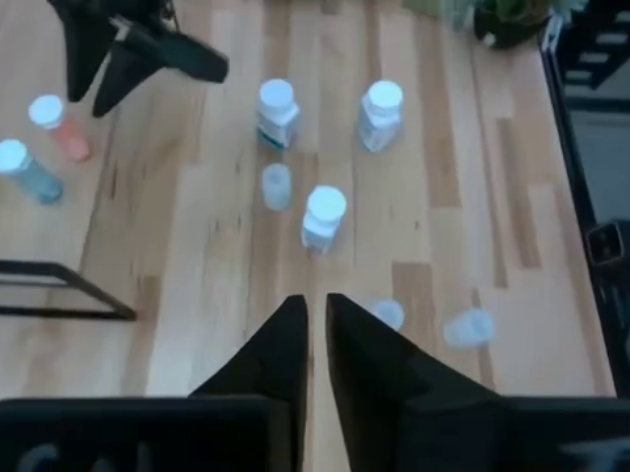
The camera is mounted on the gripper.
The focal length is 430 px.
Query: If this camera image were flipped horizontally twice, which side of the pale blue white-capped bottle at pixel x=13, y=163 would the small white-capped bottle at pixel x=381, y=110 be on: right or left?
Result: Right
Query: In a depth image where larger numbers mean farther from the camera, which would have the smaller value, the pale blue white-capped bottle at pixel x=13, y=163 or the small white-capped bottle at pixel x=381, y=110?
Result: The pale blue white-capped bottle
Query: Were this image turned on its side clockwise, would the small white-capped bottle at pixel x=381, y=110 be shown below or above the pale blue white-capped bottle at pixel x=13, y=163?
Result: Below
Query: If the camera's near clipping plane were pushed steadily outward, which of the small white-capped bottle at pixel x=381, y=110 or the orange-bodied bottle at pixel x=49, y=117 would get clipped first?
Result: The orange-bodied bottle
